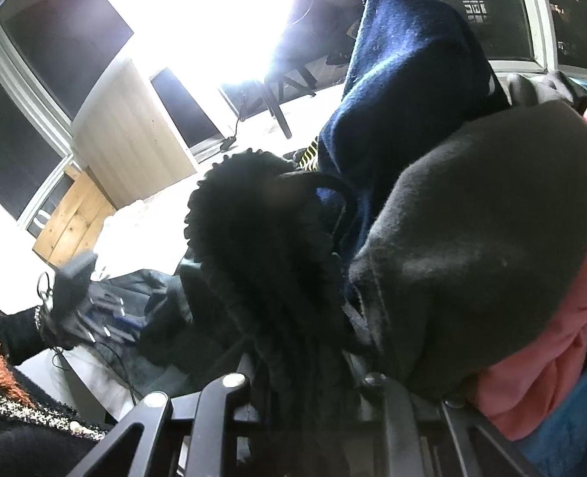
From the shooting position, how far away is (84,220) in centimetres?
89.5

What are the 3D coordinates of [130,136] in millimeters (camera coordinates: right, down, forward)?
(-595, -384, 793)

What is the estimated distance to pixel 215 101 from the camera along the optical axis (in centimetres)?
74.5

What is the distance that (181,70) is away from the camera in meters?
0.62

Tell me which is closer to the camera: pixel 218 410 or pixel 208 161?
pixel 218 410

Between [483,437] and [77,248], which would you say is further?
[77,248]

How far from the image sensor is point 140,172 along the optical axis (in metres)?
0.92

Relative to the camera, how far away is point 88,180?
926mm

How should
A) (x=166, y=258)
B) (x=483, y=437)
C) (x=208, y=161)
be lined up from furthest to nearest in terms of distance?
(x=208, y=161)
(x=166, y=258)
(x=483, y=437)

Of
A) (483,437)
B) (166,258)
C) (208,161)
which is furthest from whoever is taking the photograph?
(208,161)

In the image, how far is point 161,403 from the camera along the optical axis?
0.198 feet

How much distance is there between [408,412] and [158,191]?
43.74 inches

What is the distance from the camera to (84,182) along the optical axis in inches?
35.70

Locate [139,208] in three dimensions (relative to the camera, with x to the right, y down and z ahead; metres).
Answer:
(-0.588, -0.126, 0.892)

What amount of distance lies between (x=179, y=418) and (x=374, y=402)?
0.06 m

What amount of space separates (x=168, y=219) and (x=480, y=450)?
787 millimetres

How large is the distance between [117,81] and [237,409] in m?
0.97

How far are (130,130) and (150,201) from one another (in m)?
0.29

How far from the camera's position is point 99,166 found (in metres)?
0.95

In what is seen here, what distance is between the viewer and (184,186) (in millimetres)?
798

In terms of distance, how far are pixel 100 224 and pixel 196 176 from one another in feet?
1.90

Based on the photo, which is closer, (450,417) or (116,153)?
(450,417)

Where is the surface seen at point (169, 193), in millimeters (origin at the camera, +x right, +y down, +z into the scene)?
(-427, -160, 839)
